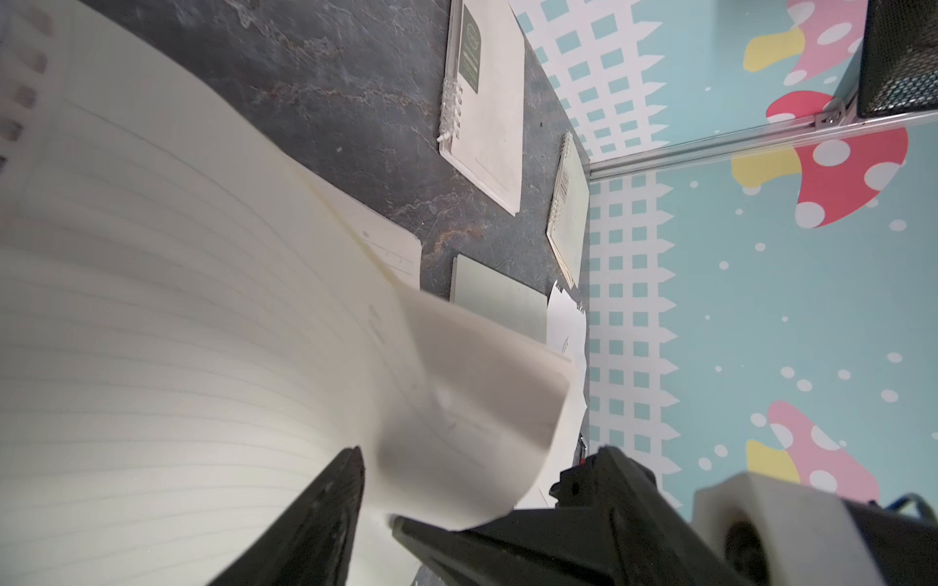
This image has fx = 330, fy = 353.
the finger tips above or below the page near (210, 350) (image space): below
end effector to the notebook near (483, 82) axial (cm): 29.9
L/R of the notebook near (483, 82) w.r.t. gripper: right
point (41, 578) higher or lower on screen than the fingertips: lower
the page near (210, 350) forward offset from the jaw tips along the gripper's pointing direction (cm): 4.5
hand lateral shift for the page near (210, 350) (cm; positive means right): -10.7
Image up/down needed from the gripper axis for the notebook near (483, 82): up
